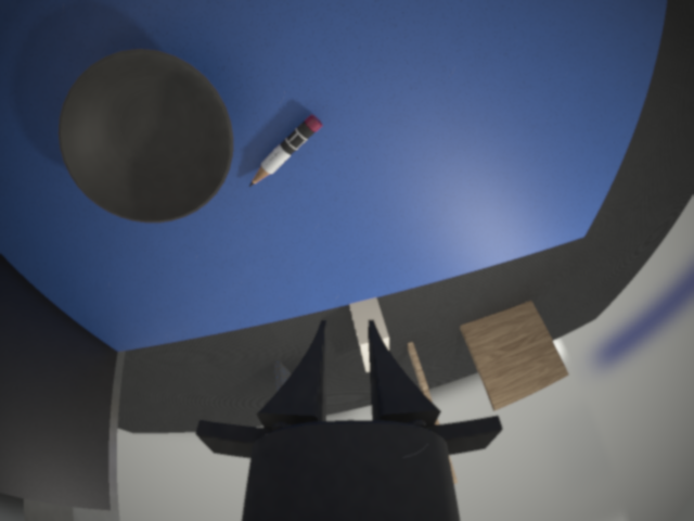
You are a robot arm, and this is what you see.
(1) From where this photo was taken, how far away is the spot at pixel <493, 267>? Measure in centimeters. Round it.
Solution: 190cm, roughly.
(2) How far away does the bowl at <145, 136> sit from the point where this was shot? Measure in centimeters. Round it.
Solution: Roughly 24cm.
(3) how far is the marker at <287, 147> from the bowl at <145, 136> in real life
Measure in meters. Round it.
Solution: Roughly 0.15m.
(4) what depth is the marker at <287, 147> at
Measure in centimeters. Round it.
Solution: 28cm or so.
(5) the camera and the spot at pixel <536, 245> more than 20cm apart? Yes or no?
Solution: yes
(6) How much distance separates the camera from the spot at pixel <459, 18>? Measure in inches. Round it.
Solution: Its depth is about 8in.
